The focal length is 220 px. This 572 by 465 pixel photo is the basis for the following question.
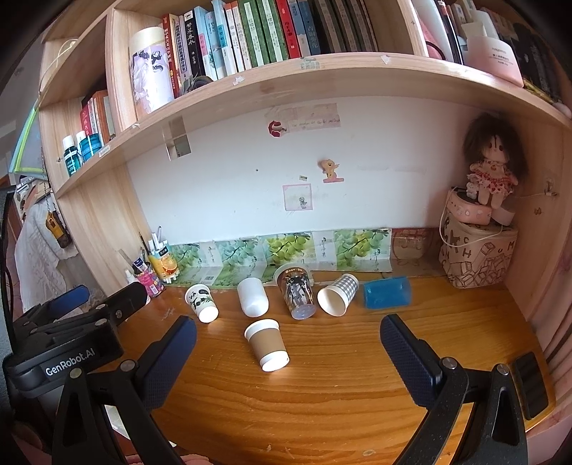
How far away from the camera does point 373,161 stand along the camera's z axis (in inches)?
18.16

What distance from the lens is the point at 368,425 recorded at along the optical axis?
0.837 ft

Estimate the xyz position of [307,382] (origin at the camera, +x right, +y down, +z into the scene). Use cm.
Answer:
(3.3, 23.4, 34.8)

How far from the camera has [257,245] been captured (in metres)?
0.651

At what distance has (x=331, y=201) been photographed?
1.768 ft

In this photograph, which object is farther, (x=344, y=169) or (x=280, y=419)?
(x=344, y=169)

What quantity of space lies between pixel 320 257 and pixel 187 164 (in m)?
0.469

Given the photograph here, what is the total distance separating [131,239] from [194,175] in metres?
0.319

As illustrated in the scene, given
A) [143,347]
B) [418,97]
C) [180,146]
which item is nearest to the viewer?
[418,97]

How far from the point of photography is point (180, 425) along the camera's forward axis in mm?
283

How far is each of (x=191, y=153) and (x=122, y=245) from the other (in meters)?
0.370

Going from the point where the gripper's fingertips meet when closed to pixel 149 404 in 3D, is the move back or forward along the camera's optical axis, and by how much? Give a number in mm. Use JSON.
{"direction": "back", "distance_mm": 73}

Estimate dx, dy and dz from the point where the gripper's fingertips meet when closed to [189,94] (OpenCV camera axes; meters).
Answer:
(-0.112, -0.212, 0.051)

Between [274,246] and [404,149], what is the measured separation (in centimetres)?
44.4

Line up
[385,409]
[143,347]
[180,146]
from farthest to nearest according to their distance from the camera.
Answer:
[180,146] > [143,347] > [385,409]

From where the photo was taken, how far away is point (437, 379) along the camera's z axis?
57 mm

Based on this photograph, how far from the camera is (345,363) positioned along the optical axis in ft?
1.202

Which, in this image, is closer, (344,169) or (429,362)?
(429,362)

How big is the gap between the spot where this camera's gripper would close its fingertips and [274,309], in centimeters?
40.7

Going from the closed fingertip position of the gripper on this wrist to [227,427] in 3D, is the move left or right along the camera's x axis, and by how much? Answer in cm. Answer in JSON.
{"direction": "left", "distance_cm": 10.9}

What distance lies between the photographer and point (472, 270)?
0.399m

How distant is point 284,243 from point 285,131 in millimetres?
308

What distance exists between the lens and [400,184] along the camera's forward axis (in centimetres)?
47.5

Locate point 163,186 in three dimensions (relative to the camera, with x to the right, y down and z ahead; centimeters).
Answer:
(-39.5, -20.8, 59.3)

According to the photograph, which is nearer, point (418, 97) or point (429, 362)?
point (429, 362)

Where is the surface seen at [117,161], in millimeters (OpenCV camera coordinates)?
(-436, -232, 400)

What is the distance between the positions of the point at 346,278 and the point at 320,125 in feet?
1.160
